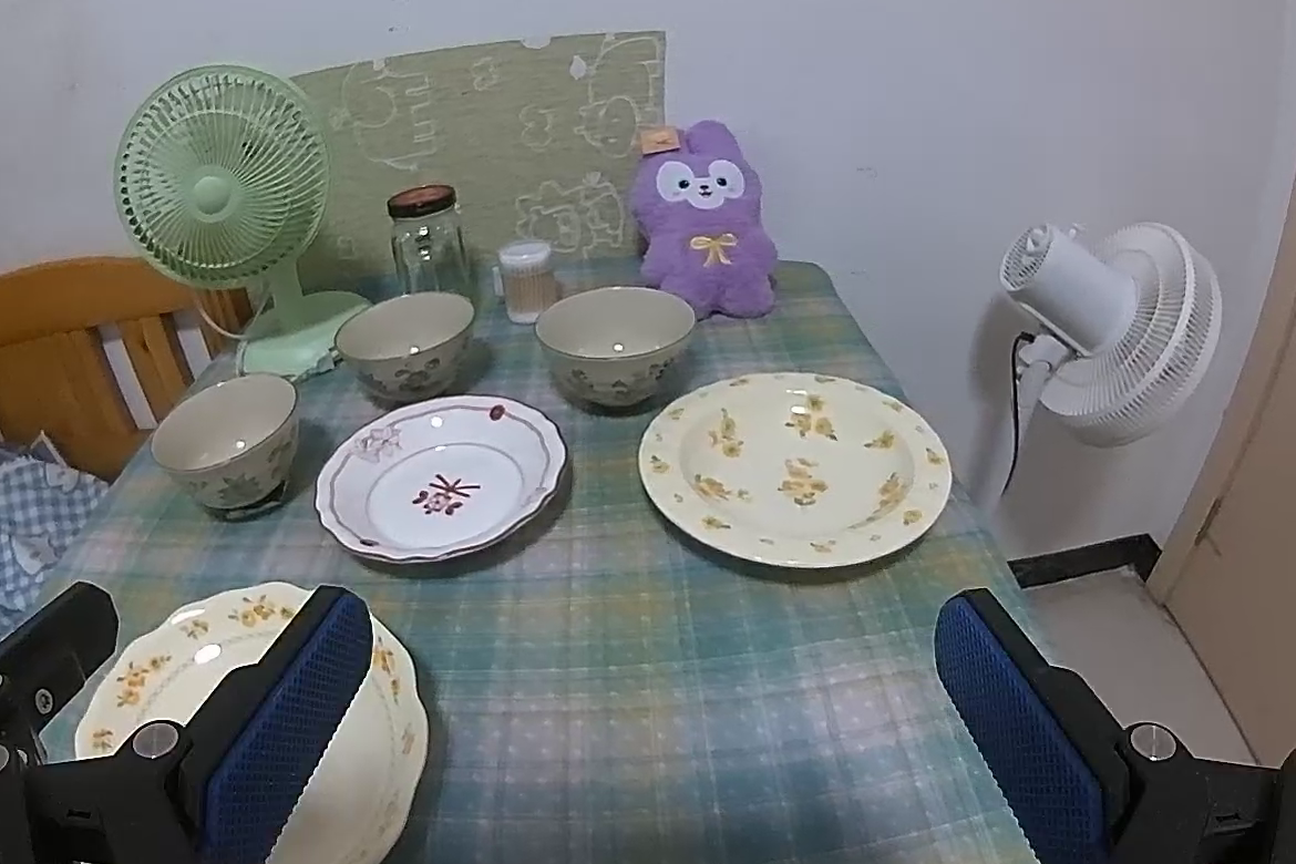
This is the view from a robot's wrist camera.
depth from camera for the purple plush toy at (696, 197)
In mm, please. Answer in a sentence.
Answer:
Seen from the camera, the purple plush toy at (696, 197) lies at a depth of 654 millimeters.
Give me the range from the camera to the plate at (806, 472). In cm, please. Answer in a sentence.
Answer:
The plate at (806, 472) has a depth from the camera of 46 centimeters.
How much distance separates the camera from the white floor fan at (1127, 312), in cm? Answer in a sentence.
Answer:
The z-distance from the camera to the white floor fan at (1127, 312) is 63 centimeters.
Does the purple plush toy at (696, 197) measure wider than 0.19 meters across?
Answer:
no
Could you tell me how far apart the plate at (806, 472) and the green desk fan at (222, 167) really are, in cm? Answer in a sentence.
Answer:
The real-world distance between the plate at (806, 472) and the green desk fan at (222, 167) is approximately 53 centimeters.
